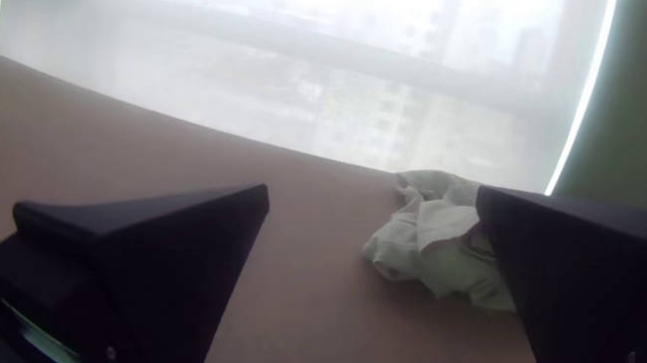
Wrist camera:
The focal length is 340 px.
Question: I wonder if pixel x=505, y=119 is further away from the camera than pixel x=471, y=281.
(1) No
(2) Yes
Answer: 2

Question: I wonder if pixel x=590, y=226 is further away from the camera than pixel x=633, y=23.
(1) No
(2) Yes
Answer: 1

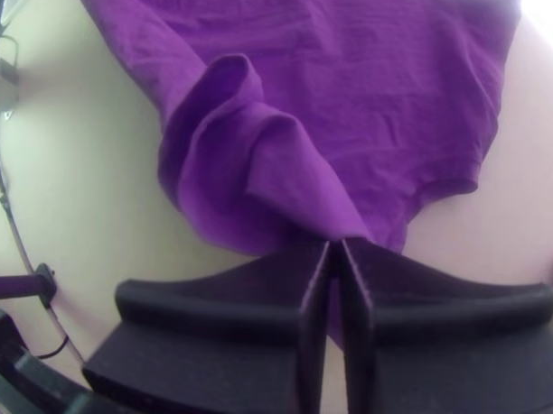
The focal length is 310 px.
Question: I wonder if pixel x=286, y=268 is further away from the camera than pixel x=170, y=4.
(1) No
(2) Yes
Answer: 1

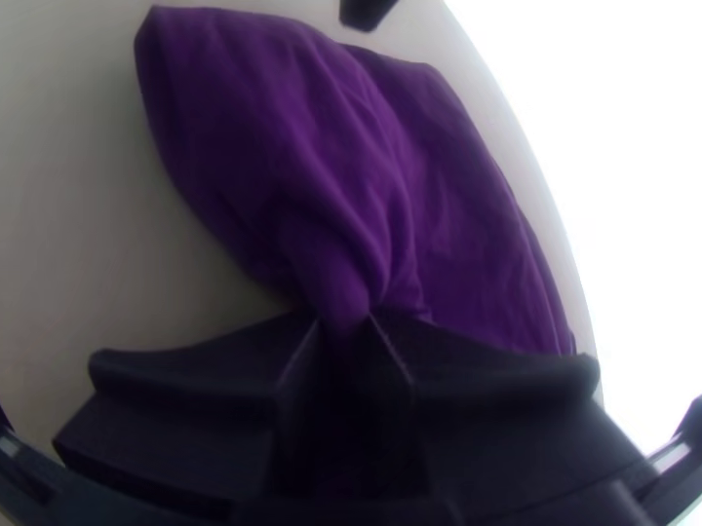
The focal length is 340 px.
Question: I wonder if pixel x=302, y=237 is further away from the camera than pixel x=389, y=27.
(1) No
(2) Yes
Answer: 1

